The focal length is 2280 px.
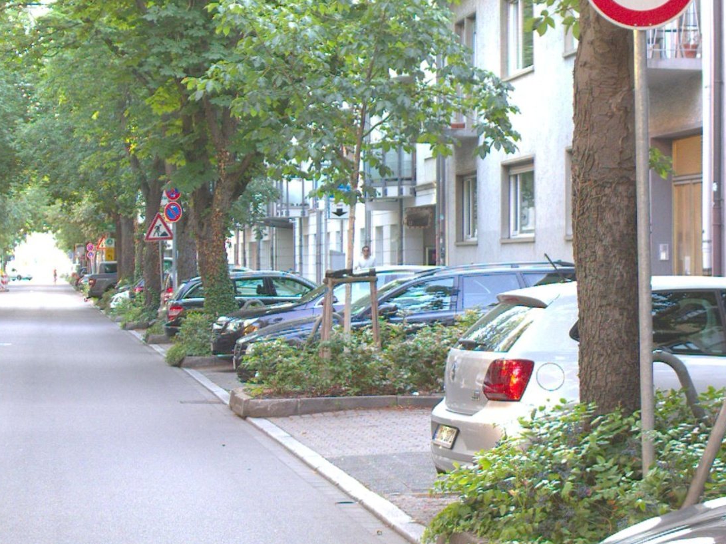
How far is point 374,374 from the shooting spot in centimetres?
2418

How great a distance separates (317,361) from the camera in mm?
24042

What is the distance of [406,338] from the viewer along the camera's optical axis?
26.1 meters

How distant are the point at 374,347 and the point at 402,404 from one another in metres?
0.76

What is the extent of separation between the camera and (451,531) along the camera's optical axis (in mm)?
12126

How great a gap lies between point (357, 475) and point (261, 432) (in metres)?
4.64

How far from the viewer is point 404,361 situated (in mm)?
24198

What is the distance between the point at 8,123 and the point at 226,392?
1902 inches

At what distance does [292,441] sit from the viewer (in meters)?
21.0

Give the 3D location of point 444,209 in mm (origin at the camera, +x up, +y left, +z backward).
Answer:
(1510, -1978, -55838)

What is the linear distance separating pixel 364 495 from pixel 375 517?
60.9 inches

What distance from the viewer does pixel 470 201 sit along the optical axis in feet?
165

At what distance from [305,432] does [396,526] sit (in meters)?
7.44

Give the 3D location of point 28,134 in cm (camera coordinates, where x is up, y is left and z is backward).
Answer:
(452, 1108, -7514)

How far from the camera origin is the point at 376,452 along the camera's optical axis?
19.2 m

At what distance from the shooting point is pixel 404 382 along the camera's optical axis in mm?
24379

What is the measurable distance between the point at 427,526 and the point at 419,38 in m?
10.7

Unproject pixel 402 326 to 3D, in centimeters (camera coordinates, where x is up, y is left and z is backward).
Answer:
(-61, -45, -2602)
